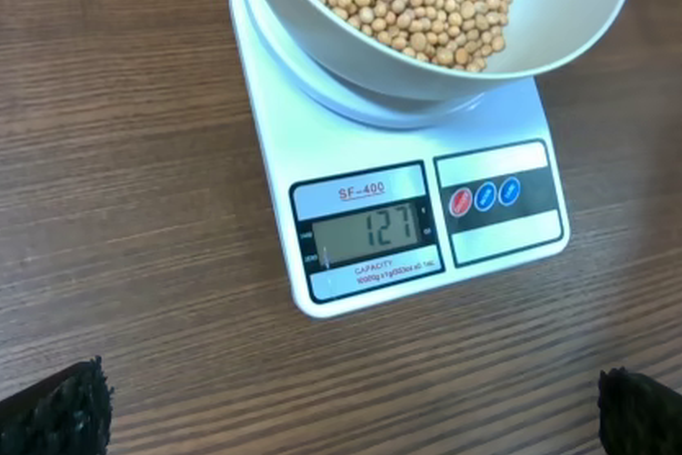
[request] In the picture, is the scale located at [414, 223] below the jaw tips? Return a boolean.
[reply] False
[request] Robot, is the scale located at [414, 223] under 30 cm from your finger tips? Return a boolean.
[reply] True
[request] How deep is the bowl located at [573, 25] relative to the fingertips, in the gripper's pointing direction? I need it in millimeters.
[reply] Around 160 mm
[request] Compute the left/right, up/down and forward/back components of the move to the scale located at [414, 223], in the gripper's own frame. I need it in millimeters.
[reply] Right: 23 mm, down: 47 mm and forward: 156 mm
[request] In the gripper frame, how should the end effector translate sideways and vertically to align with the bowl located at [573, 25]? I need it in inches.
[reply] Right: 3.4 in and up: 1.7 in
